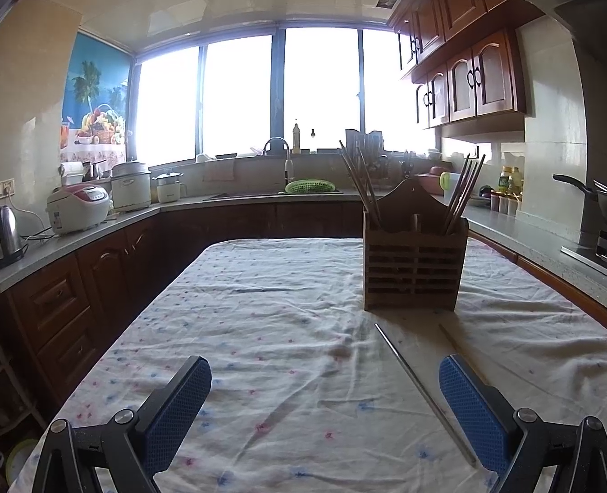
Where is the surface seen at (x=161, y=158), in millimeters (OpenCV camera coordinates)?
(-1224, -780, 2092)

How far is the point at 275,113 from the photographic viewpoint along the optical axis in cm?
200.0

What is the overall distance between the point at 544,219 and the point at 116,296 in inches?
69.71

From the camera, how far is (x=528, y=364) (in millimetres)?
221

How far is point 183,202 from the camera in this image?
1559 millimetres

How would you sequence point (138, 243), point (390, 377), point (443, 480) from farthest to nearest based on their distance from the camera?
point (138, 243) > point (390, 377) > point (443, 480)

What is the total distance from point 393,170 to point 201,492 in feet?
6.277

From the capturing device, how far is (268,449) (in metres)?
0.170

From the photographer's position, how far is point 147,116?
198.1 centimetres

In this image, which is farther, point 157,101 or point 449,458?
point 157,101

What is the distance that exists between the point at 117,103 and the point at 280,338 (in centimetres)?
247.4

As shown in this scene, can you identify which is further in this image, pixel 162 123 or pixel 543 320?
pixel 162 123

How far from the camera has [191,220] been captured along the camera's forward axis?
1484 mm

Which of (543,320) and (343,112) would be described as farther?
(343,112)

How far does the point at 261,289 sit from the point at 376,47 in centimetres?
231.4

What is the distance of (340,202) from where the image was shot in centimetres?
145.2

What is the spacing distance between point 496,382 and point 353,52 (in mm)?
2404

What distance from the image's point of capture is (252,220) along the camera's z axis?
1.486 metres

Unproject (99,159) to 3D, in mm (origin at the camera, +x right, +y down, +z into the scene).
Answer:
(-1544, -704, 1606)

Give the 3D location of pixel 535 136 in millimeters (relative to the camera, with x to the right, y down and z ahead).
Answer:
(863, -462, 724)

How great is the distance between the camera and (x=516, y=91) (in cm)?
72.4

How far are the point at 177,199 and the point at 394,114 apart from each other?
1.739 meters

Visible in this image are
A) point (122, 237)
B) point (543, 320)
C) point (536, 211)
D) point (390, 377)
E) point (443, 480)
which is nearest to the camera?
point (443, 480)
